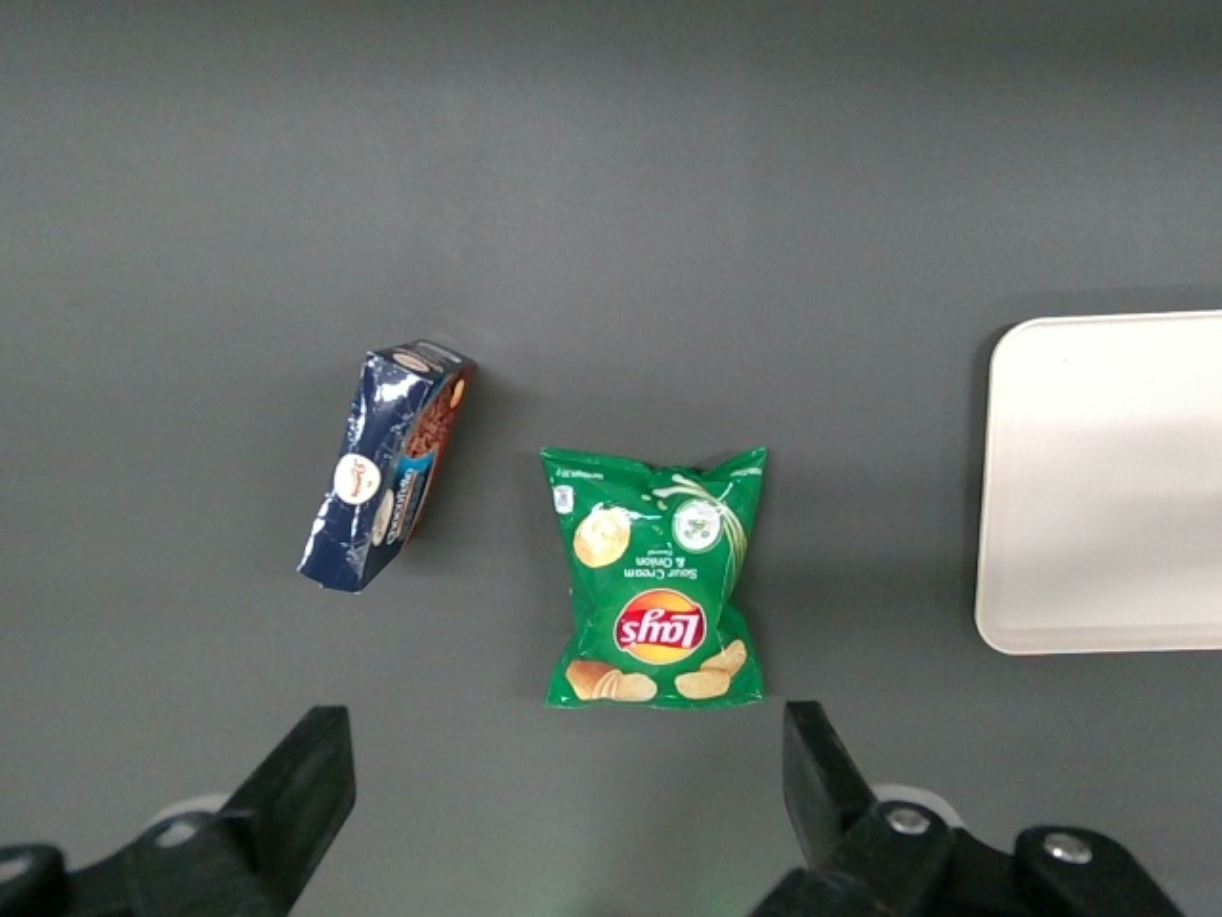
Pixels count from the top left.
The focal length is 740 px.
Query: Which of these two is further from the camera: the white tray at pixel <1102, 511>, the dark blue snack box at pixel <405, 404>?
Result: The white tray.
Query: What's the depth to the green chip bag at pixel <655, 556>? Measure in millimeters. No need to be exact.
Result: 516 mm.
